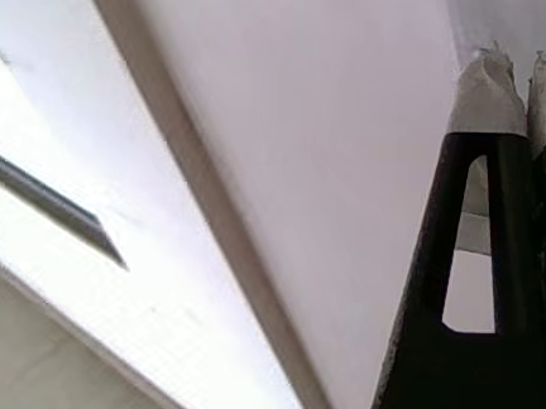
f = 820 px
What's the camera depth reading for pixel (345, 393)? About 1122 millimetres.
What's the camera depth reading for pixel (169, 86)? About 838 millimetres.
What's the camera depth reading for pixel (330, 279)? About 889 millimetres.
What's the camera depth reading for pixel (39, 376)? About 2251 millimetres.
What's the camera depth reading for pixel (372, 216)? About 724 millimetres.
